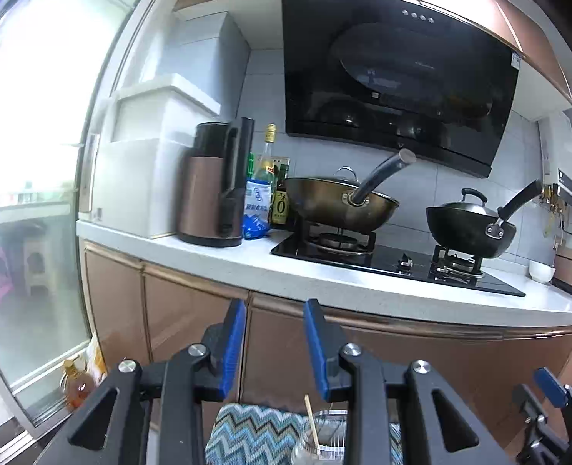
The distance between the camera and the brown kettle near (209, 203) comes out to 45 centimetres.
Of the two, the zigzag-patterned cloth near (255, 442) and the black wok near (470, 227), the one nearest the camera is the zigzag-patterned cloth.
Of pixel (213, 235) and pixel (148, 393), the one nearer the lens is pixel (148, 393).
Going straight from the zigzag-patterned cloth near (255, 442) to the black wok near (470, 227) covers 70 centimetres.
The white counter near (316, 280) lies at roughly 37 centimetres from the camera.
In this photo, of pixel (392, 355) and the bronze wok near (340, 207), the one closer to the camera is pixel (392, 355).
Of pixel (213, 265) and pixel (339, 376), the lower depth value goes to pixel (339, 376).
